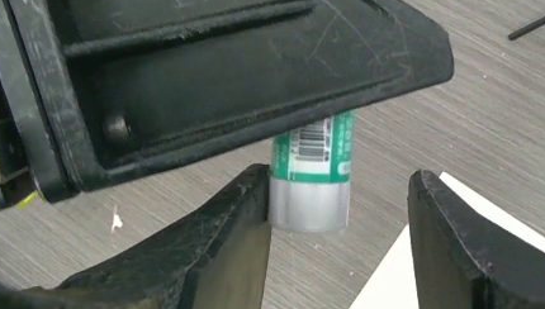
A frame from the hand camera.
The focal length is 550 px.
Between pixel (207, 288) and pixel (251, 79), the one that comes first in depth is pixel (207, 288).
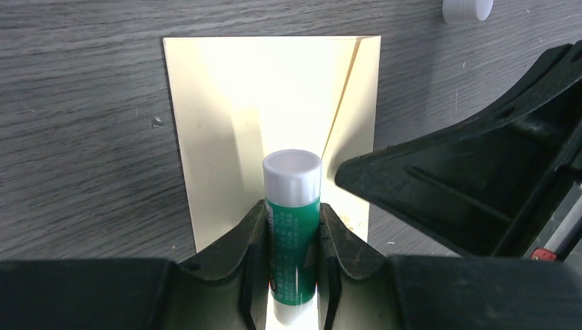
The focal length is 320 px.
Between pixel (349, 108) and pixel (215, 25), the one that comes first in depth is pixel (215, 25).
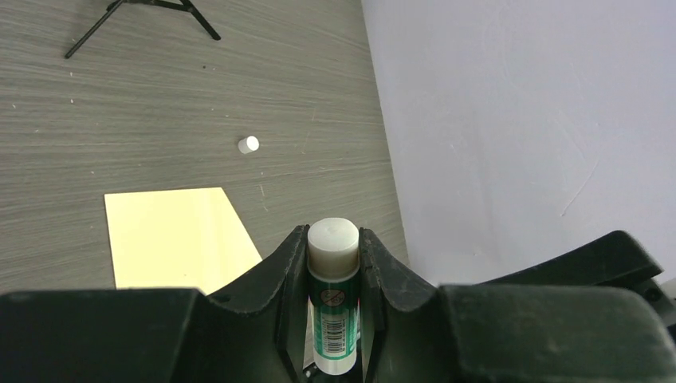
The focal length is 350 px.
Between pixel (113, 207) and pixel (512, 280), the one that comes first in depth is pixel (512, 280).
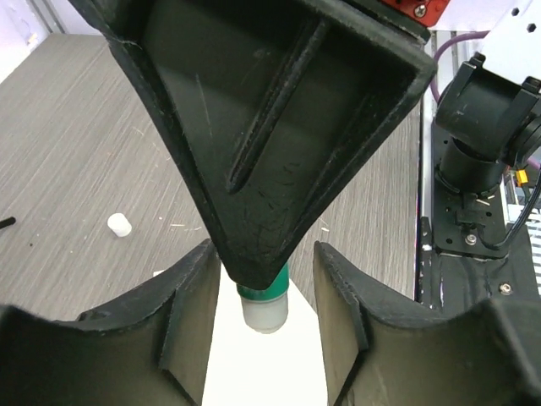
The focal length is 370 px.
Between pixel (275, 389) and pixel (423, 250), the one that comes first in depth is pixel (275, 389).
